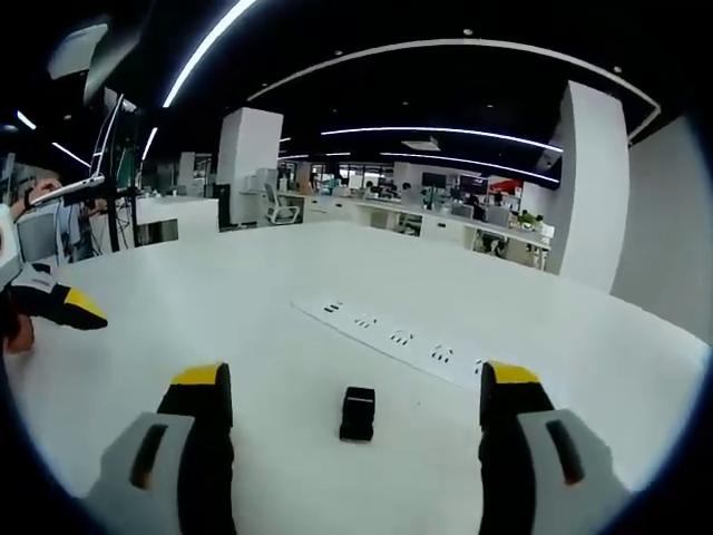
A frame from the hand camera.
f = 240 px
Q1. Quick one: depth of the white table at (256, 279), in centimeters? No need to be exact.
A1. 31

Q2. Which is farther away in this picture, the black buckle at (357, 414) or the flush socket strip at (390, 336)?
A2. flush socket strip

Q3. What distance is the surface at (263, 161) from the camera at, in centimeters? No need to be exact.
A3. 418

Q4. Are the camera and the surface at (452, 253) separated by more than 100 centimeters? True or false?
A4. false

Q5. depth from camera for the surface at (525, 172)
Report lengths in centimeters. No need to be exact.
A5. 394

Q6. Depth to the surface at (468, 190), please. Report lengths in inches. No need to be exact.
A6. 175

